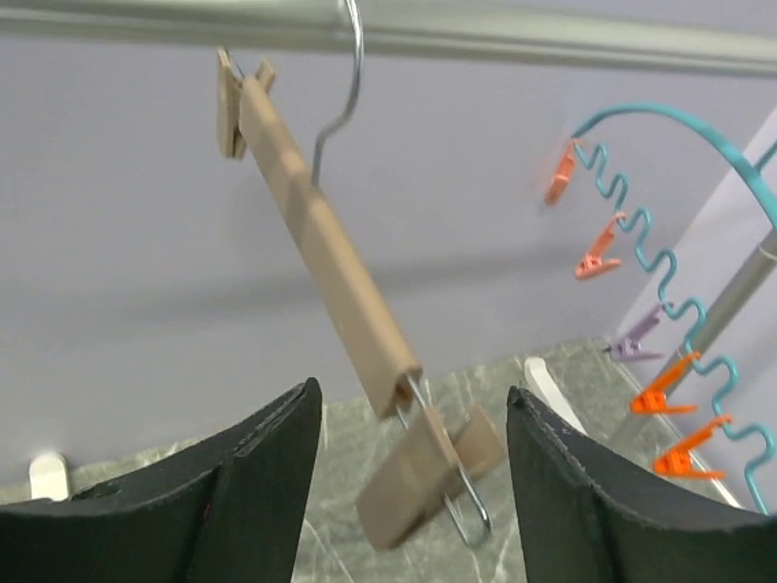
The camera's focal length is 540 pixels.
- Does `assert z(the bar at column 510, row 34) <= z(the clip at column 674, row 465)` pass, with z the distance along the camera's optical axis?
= yes
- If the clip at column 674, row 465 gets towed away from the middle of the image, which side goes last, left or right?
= left
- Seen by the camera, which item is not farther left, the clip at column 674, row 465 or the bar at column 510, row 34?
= the clip
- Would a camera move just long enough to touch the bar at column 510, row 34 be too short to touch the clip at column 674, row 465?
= yes
